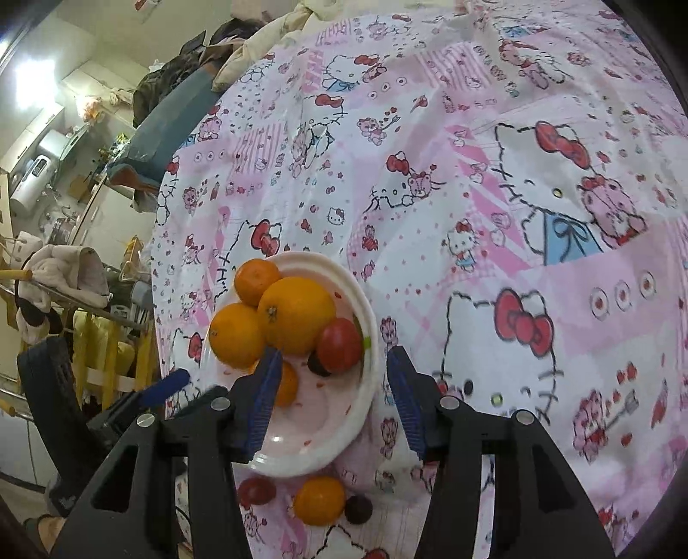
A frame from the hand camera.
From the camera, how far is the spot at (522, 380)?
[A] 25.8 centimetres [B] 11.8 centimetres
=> [B] 11.8 centimetres
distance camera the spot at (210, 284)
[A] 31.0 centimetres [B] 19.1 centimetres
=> [A] 31.0 centimetres
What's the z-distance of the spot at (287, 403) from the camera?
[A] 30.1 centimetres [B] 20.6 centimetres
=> [B] 20.6 centimetres
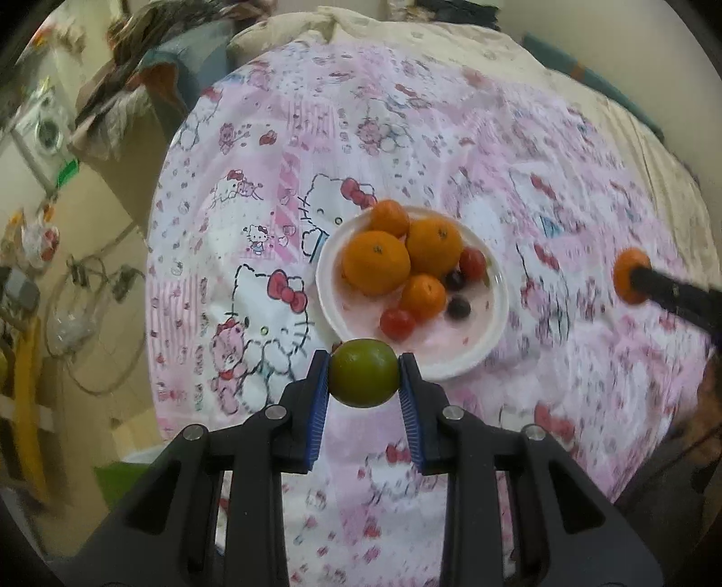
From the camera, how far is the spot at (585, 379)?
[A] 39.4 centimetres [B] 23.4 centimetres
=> [B] 23.4 centimetres
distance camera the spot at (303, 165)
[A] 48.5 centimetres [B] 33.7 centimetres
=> [B] 33.7 centimetres
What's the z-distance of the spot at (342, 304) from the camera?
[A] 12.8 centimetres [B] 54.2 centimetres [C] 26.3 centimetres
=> [C] 26.3 centimetres
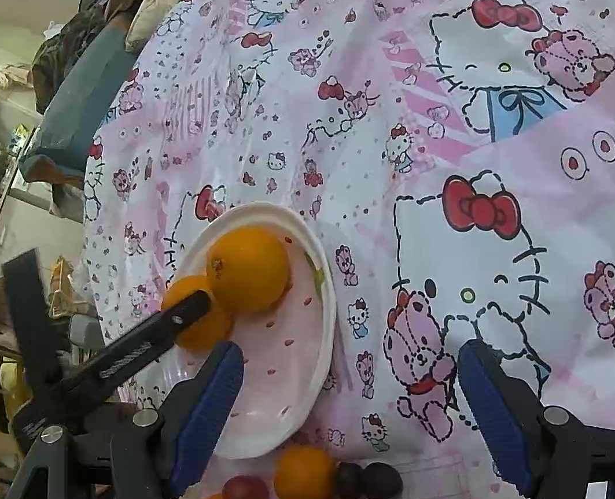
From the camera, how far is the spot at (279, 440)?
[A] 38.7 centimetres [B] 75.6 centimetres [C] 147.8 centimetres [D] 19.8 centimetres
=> [D] 19.8 centimetres
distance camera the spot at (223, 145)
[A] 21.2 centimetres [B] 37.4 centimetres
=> [B] 37.4 centimetres
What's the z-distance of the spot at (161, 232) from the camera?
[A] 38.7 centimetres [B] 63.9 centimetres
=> [A] 38.7 centimetres
